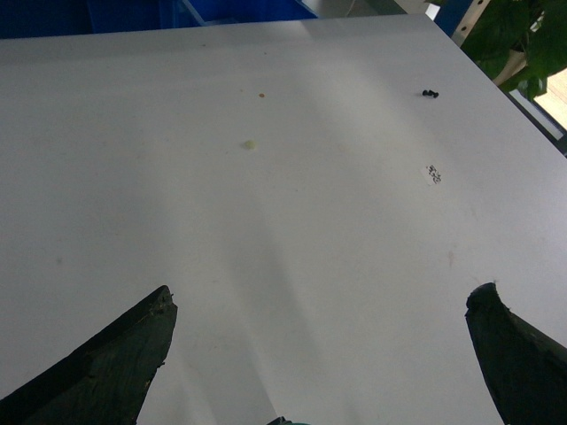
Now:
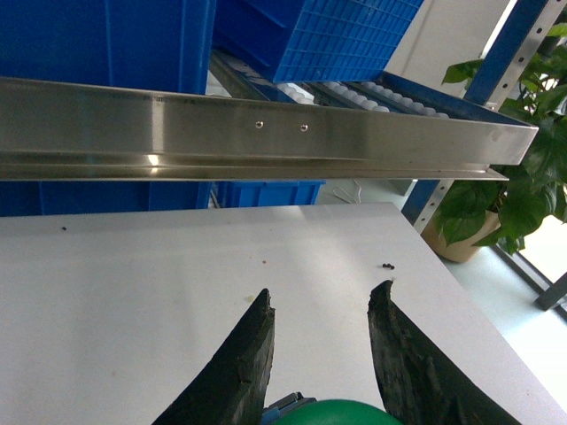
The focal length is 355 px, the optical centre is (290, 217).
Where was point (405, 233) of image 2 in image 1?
[446, 52]
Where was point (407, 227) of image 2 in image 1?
[449, 44]
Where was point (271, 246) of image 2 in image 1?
[269, 74]
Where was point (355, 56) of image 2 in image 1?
out of view
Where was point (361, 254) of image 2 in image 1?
[393, 80]
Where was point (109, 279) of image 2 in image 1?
[31, 131]
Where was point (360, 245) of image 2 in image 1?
[389, 69]
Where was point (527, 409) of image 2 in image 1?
out of view
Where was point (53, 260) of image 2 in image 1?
out of view
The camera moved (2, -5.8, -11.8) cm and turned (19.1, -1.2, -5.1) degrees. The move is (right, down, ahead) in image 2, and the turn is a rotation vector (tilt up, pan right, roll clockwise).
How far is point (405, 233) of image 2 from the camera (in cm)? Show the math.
In image 1: (446, 52)
Lens distortion: small
Corrected for the turn = (446, 52) rotated by (-19.1, 1.2, 5.1) degrees = (450, 193)
Parallax in x = 450 - 405 = 45 px
Pixels from centre = 450 - 290 = 160 px
Depth = (focal length * move right - pixels from centre * move ahead) / parallax = (355 * 2 - 160 * (-11.8)) / 45 = (710 - (-1888)) / 45 = 2598 / 45 = 57.7 cm
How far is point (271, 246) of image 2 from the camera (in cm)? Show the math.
In image 1: (269, 74)
Lens distortion: small
Corrected for the turn = (269, 74) rotated by (-19.1, 1.2, 5.1) degrees = (285, 198)
Parallax in y = 198 - 246 = -48 px
Pixels from centre = 198 - 217 = -19 px
Depth = (focal length * move down - pixels from centre * move ahead) / parallax = (355 * (-5.8) - (-19) * (-11.8)) / (-48) = (-2059 - 224.2) / (-48) = -2283.2 / (-48) = 47.6 cm
